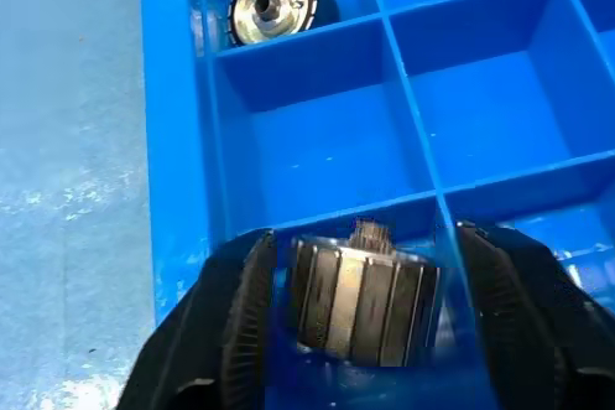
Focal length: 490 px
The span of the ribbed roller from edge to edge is 3.4 centimeters.
